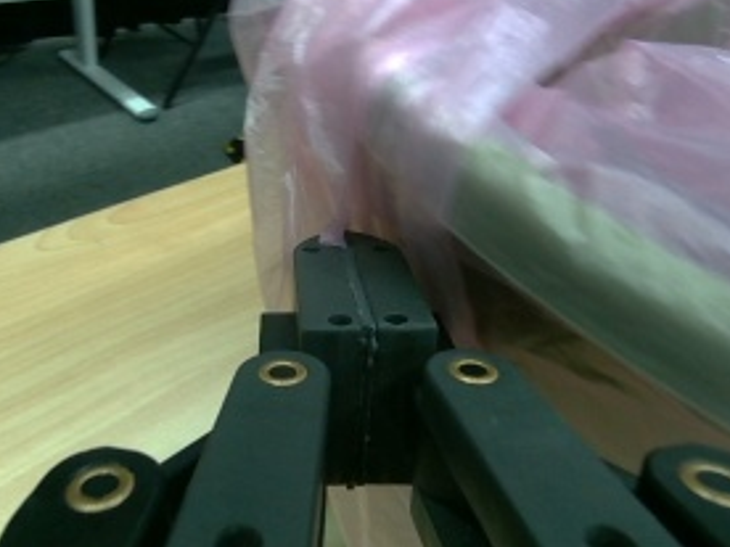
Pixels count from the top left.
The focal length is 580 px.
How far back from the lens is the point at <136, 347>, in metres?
0.3 m

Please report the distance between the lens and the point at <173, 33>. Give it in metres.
2.2 m

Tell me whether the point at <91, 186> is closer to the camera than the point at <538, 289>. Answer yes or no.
no

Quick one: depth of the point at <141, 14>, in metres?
2.0 m

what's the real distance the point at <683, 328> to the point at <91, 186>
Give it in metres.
1.5 m

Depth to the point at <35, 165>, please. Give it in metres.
1.4 m

